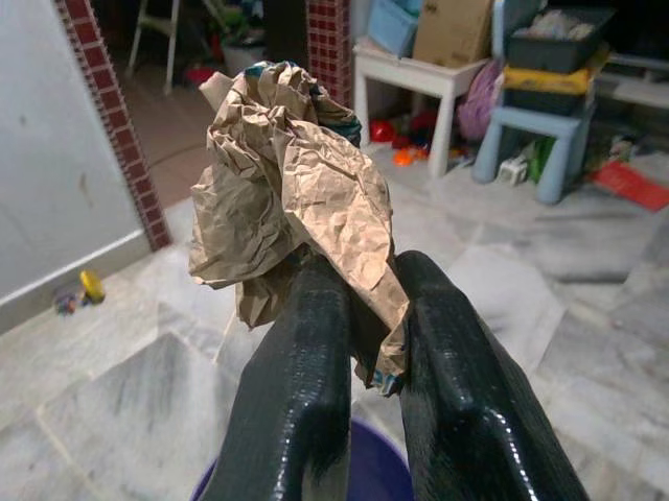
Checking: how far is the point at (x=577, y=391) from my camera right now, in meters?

roughly 0.973m

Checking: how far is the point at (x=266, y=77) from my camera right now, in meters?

roughly 0.113m

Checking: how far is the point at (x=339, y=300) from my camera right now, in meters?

roughly 0.069m

